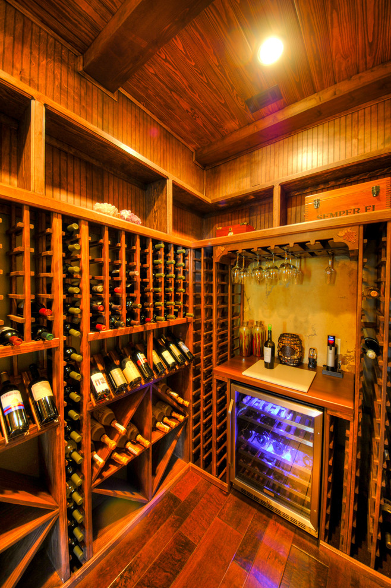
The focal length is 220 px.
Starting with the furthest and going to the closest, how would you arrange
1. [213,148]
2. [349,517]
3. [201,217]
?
[201,217], [213,148], [349,517]

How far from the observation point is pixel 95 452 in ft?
4.70

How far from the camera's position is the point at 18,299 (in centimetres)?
120

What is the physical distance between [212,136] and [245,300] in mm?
1716

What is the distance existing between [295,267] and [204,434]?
1.81m

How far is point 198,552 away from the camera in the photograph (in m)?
1.47

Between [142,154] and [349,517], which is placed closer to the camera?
[349,517]

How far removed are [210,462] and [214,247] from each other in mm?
2143

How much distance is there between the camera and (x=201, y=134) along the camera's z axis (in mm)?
2150

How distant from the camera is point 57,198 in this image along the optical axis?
145 cm

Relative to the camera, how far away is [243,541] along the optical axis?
1.54m

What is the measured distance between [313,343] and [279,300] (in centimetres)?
51

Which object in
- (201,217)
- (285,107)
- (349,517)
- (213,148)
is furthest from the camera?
(201,217)

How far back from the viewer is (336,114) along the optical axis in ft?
5.87

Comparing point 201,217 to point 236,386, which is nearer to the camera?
point 236,386

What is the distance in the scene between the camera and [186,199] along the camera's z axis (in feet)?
7.59

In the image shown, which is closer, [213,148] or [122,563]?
[122,563]

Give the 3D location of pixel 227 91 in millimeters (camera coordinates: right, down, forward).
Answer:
(240, -1532, 1660)

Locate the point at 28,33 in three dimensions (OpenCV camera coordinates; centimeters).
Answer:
(-93, -145, 122)

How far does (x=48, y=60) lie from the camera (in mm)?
1302

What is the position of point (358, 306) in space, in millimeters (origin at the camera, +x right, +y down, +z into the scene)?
(992, 74, 1342)

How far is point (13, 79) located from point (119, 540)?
281cm

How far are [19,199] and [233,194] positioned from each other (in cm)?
180
